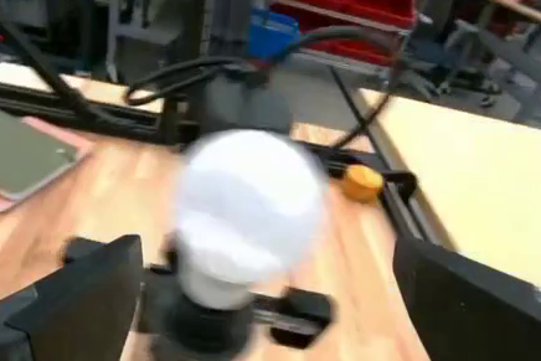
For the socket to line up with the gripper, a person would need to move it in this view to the right.
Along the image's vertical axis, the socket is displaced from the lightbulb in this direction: down.
